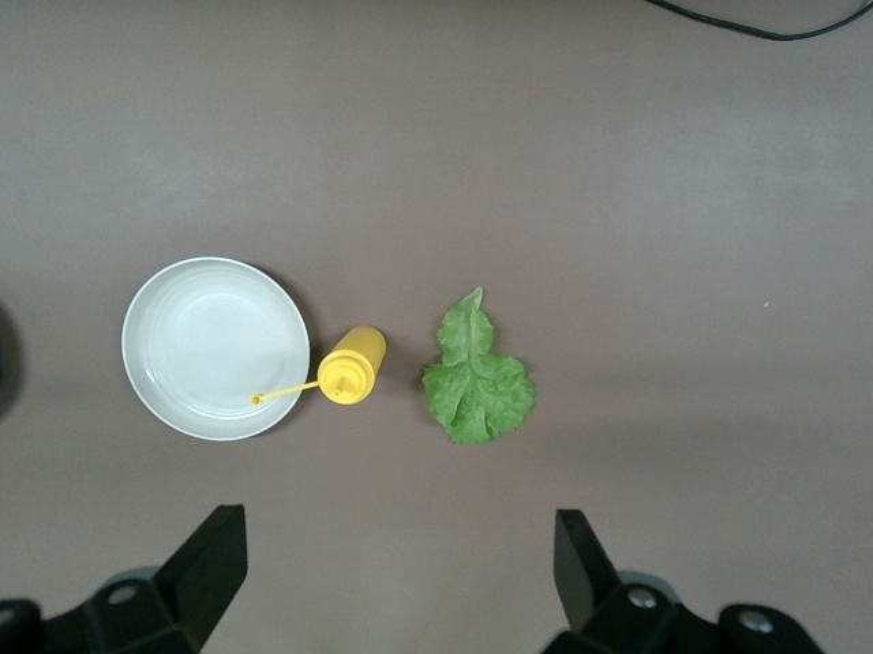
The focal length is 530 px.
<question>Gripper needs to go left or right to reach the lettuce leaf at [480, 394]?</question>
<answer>Right.</answer>
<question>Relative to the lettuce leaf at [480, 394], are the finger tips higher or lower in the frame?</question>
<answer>Lower.</answer>
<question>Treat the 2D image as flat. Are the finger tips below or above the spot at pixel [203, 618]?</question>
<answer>Above.</answer>
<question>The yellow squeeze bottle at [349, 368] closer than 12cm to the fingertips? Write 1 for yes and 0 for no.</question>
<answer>0</answer>
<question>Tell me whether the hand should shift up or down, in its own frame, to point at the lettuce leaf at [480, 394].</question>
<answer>Down.</answer>
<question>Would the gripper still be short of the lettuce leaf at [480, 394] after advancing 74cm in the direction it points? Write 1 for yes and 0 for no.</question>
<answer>0</answer>
